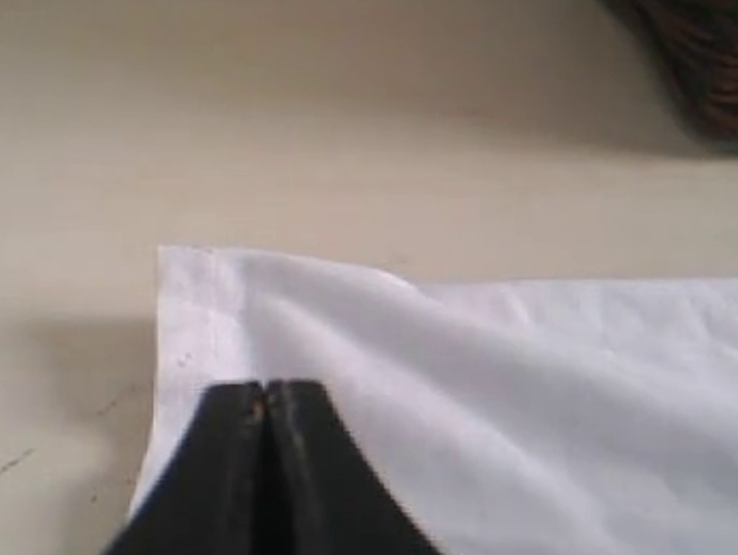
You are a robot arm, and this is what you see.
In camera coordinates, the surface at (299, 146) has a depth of 17.8in.
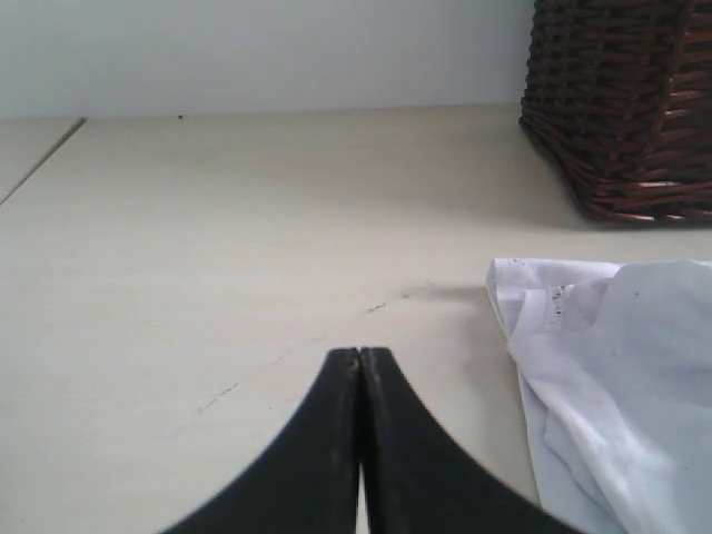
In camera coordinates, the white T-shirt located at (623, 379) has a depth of 11.1in.
